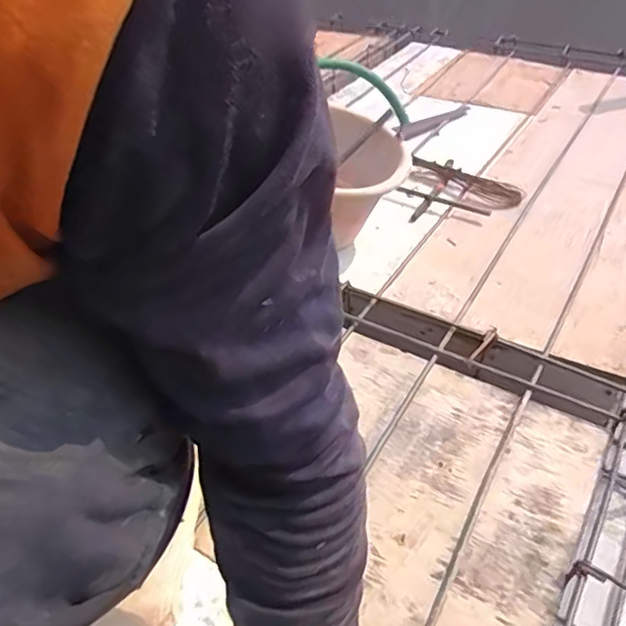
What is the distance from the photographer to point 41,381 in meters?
0.192

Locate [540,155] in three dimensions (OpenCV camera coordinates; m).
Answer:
(0.482, -0.335, 1.181)

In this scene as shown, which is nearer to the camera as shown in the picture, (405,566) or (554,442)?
(405,566)

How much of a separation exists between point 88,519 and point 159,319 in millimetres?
76

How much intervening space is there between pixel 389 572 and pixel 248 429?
371mm

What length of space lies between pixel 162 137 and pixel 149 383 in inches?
4.65

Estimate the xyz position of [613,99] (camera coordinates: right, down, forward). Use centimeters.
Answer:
(76.0, -54.1, 140.6)

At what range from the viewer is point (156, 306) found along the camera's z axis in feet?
0.608

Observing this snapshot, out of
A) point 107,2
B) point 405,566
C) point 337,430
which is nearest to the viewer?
point 107,2

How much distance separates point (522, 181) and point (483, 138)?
260mm

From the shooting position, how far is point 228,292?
192mm

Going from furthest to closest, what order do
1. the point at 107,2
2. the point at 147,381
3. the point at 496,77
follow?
the point at 496,77 → the point at 147,381 → the point at 107,2

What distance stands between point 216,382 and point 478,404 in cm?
53.9

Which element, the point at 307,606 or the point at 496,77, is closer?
the point at 307,606

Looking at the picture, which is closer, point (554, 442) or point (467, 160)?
point (554, 442)

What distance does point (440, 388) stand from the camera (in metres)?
0.707

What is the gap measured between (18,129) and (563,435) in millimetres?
656

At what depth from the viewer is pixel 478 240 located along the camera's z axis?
0.947 meters

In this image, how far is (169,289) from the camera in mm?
179

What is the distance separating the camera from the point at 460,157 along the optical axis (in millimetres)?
1249

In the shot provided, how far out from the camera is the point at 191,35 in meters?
0.129

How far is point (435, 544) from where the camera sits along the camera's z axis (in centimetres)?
55.5

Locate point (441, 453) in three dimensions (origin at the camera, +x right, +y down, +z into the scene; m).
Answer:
(0.147, 0.161, 0.637)
